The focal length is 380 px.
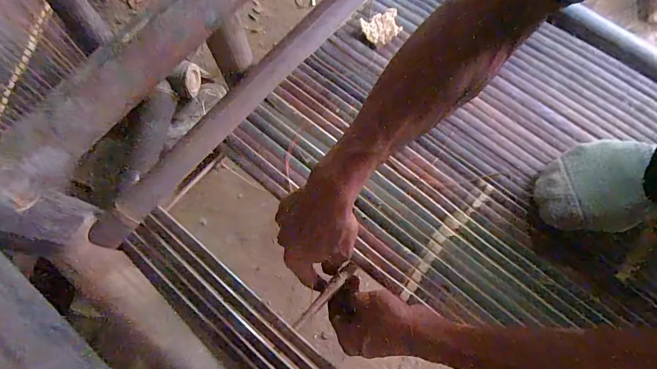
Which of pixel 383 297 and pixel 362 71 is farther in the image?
pixel 362 71

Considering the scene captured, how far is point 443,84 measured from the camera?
346 millimetres

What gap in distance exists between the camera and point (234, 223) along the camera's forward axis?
80.5cm

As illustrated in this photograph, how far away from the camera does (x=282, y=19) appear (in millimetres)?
921

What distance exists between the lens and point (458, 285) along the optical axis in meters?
0.422

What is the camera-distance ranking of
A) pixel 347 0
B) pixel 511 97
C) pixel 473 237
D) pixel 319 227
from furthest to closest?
pixel 347 0 > pixel 511 97 > pixel 473 237 > pixel 319 227

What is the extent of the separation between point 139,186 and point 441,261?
610 millimetres

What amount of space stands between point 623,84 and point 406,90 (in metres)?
0.345

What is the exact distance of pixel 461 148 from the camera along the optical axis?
473mm

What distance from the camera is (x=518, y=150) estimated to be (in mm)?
470

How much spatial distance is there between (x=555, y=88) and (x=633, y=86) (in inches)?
3.94

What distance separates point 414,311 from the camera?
413mm

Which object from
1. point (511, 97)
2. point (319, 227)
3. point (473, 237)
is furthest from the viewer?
point (511, 97)

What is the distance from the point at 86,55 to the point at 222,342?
593mm

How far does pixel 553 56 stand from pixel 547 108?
0.256ft

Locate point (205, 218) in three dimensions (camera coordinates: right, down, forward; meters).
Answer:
(-0.254, 0.071, 0.791)

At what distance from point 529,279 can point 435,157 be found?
172 millimetres

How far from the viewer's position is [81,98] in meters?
0.698

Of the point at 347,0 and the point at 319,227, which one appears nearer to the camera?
the point at 319,227

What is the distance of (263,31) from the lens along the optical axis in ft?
2.956

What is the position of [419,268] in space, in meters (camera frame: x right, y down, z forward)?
(0.102, 0.094, 0.427)

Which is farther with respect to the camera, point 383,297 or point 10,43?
point 10,43

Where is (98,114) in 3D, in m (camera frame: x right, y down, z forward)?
(-0.436, -0.134, 0.726)
